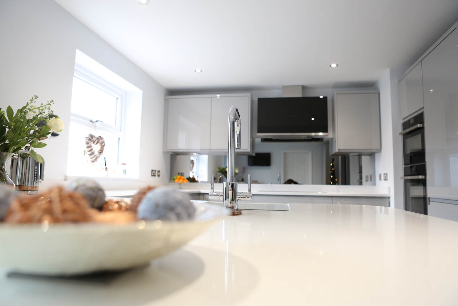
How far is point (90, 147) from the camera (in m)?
3.223
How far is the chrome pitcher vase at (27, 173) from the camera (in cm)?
151.0
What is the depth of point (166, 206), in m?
0.287
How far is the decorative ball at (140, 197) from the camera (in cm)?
36.5
